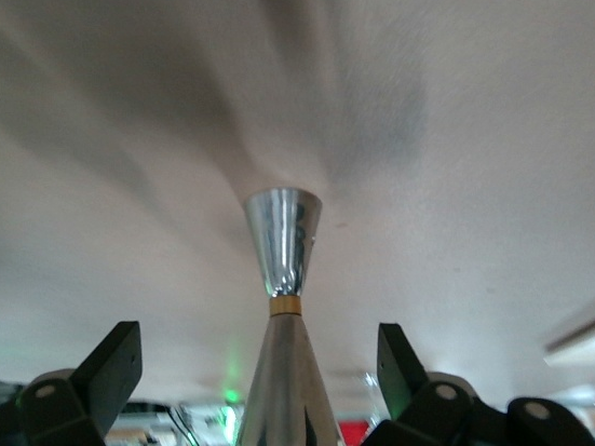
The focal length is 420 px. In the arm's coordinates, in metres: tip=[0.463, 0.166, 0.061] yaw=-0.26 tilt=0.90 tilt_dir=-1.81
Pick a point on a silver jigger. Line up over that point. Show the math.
Silver jigger: pixel (287, 413)
Going straight down, the gripper lands at: (258, 349)
Error right in the picture ≈ 0.010 m
Error up in the picture ≈ 0.008 m, after correcting for the viewing angle (in raw pixels, the point is below the landing spot)
Picture right, in the arm's axes = (cos(yaw), sin(yaw)) = (cos(-0.26), sin(-0.26)) = (0.966, -0.257)
Picture up, in the arm's axes = (-sin(yaw), cos(yaw)) = (0.257, 0.966)
Move = error right * picture right + error up * picture up = 0.010 * (0.966, -0.257) + 0.008 * (0.257, 0.966) = (0.012, 0.005) m
Target = tip + move = (0.463, 0.166) + (0.012, 0.005) = (0.475, 0.171) m
Distance to move = sqrt(0.012^2 + 0.005^2) = 0.013 m
Lined up already (within 0.02 m)? 0.013 < 0.02, so yes
